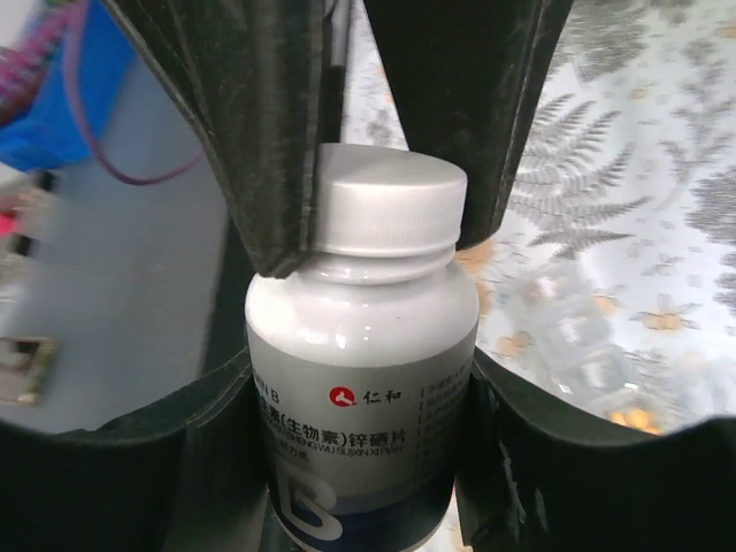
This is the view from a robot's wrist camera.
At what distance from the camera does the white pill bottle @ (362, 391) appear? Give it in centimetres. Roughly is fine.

The camera is 8 cm from the white pill bottle @ (362, 391).

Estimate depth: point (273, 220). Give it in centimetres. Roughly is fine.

Depth: 7 cm.

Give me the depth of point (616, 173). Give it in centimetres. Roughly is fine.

I'd say 30 cm.

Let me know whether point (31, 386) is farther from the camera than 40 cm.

yes

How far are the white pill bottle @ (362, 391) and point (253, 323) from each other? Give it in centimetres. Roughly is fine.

roughly 3 cm

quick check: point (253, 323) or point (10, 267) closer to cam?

It looks like point (253, 323) is nearer.

